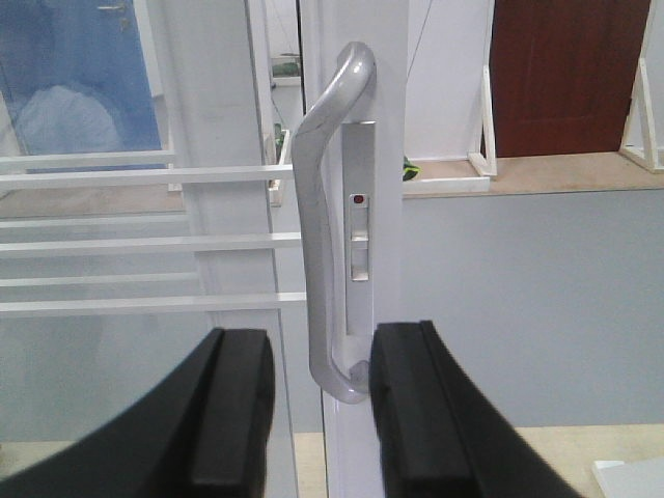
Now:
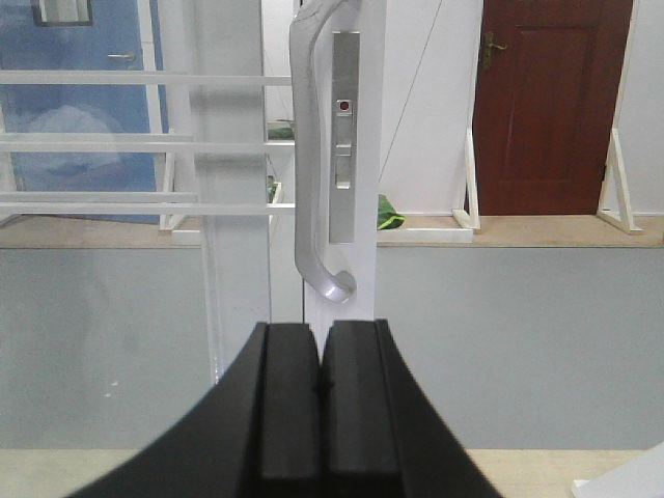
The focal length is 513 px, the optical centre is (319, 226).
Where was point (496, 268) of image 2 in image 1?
[514, 219]
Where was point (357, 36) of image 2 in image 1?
[372, 126]
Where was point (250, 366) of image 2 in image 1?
on the gripper
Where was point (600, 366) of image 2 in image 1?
[621, 329]
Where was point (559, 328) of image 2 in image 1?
[580, 286]
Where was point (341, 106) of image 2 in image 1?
[355, 200]
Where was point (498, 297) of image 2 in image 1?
[516, 253]
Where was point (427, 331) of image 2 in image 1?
[445, 295]
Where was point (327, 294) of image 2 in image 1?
[345, 398]
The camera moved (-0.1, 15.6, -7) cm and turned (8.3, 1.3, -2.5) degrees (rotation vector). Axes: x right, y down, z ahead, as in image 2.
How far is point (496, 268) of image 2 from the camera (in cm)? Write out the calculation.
In image 1: (514, 219)
Lens distortion: small
With the camera's turn undone = (514, 219) rotated by (-8.3, -1.3, 2.5) degrees = (501, 302)
Shift in y = 302 − 268 = 34 px
Pixels from centre = 302 − 226 = 76 px
Depth = (focal length × move down − pixels from centre × move ahead) ÷ shift = (513 × 15.6 − 76 × (-7)) ÷ 34 = (8002.8 − (-532)) ÷ 34 = 8534.8 ÷ 34 = 251.0 cm
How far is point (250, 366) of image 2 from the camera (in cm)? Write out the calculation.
In image 1: it moves with the camera, so can't triangulate
Depth by eye ≈ 9.6 cm
